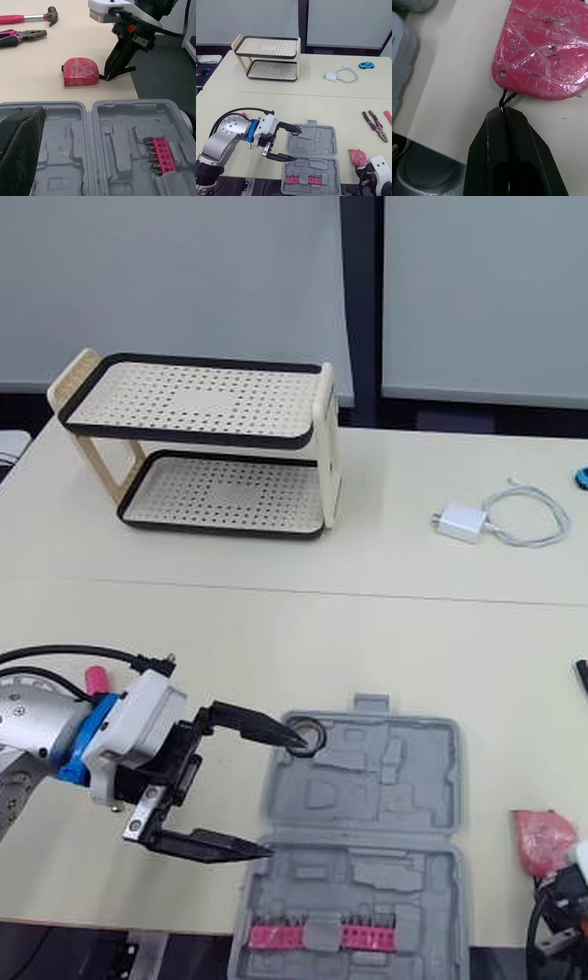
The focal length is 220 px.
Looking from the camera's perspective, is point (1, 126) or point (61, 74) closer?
point (1, 126)

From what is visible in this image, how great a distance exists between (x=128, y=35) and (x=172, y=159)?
0.17 meters

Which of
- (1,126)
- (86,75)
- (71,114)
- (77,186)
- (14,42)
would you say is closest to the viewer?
(1,126)

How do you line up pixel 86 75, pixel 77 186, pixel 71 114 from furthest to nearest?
pixel 86 75 → pixel 71 114 → pixel 77 186

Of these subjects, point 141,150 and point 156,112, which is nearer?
point 141,150

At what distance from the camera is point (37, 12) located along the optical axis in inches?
20.78

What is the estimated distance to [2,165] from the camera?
2.35 inches

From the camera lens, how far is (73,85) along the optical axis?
345mm

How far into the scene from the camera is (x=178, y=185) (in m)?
0.22

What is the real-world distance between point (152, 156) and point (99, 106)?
9.2 centimetres

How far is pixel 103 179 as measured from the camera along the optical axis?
0.22 meters

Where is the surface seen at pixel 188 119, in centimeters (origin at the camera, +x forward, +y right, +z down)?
(31.4, 13.1, 3.2)

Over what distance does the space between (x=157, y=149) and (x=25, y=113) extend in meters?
0.20

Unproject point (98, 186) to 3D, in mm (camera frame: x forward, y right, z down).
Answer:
(215, 1, 86)

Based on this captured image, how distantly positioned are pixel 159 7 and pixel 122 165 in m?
0.23

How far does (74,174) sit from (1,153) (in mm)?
188

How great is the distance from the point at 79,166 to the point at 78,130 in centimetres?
4.3

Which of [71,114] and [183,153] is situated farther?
[71,114]

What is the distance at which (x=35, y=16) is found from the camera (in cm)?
49.4

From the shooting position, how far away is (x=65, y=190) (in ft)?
0.74

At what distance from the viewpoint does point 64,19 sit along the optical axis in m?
0.51

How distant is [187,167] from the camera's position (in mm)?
245

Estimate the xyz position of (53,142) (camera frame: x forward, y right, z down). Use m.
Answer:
(0.265, -0.054, 0.053)
